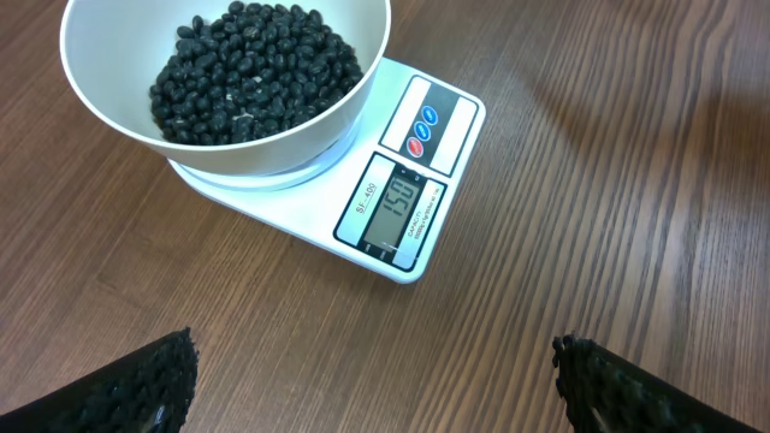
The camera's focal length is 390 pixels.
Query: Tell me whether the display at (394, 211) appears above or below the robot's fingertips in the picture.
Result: above
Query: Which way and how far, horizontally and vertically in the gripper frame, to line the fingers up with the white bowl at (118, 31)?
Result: 15.7 centimeters left, then 7.0 centimeters up
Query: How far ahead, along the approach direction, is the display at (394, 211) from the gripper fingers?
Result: 16.3 centimeters
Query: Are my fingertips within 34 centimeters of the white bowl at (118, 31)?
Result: yes
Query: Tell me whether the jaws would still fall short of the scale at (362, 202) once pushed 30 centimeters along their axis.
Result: no
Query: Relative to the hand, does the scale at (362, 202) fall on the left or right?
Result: left
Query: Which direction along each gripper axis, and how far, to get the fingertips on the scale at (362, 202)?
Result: 1.5 centimeters left, then 3.2 centimeters down, then 16.4 centimeters forward
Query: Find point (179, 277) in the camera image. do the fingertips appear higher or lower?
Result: lower
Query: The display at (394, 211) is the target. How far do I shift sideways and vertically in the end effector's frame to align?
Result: 0.5 centimeters right, then 3.8 centimeters down
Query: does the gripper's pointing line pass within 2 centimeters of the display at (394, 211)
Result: no
